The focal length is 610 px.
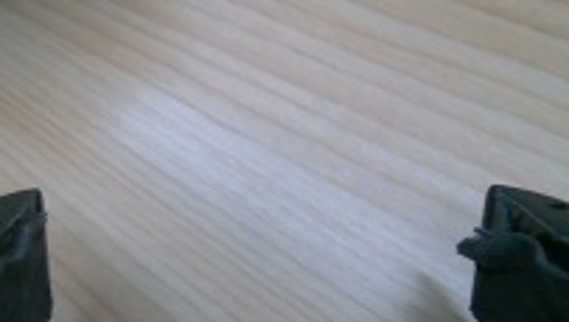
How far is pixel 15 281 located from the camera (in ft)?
0.232

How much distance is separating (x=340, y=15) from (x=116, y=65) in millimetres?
53

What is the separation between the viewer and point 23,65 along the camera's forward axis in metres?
0.129

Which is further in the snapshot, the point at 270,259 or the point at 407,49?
the point at 407,49

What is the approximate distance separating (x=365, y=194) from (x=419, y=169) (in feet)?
0.041

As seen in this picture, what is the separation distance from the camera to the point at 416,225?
0.119 m

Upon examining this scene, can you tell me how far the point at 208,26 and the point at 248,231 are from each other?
0.051m

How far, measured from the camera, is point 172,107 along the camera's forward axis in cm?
12.7

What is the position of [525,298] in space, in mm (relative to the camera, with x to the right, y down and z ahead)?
(30, 17, 81)

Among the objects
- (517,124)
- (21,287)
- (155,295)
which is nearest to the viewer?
(21,287)

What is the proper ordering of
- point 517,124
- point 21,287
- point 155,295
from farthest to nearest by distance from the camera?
point 517,124 → point 155,295 → point 21,287

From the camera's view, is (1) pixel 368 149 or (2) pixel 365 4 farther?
(2) pixel 365 4

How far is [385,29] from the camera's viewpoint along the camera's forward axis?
5.63 inches

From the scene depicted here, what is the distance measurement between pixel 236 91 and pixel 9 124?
0.048 meters

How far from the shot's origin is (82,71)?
129 mm

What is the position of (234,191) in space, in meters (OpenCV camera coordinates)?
(-0.010, 0.006, 0.118)

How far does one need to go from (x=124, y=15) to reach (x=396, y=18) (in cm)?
6.3

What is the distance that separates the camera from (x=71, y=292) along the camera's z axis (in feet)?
0.344

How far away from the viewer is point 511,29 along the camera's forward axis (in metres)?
0.146

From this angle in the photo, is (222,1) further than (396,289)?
Yes

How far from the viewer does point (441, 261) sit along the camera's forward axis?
0.380 feet

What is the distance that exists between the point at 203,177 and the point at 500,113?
64 mm

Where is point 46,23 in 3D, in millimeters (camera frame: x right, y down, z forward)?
(-55, -32, 135)
